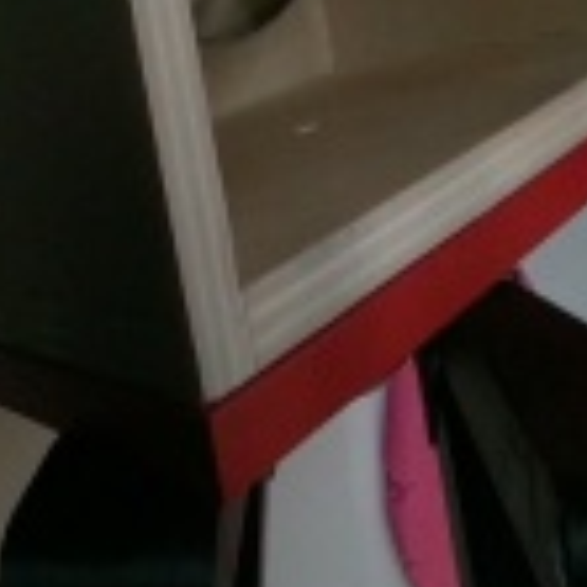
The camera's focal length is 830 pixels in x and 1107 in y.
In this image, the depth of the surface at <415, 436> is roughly 19.2 cm.
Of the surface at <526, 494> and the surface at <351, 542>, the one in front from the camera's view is the surface at <526, 494>.
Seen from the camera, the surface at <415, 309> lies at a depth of 8.6 cm.
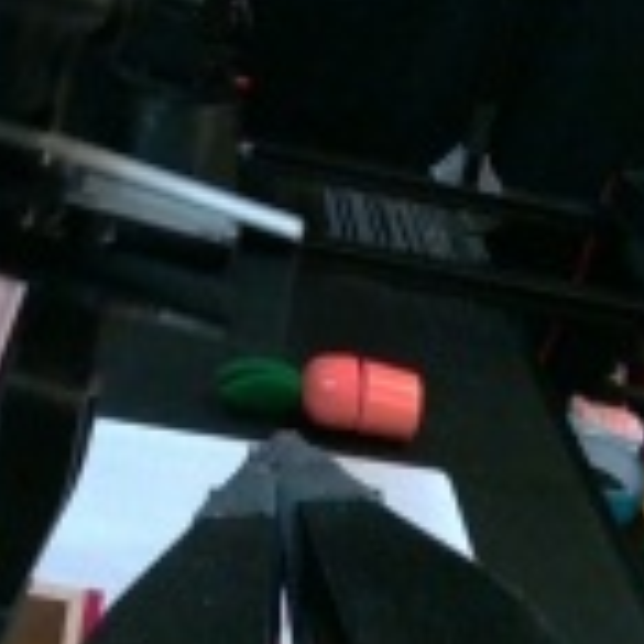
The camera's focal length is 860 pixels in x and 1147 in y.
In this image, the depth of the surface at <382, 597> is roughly 9.2 cm.
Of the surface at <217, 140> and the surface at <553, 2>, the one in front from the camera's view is the surface at <217, 140>.
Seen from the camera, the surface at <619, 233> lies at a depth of 77.3 cm.
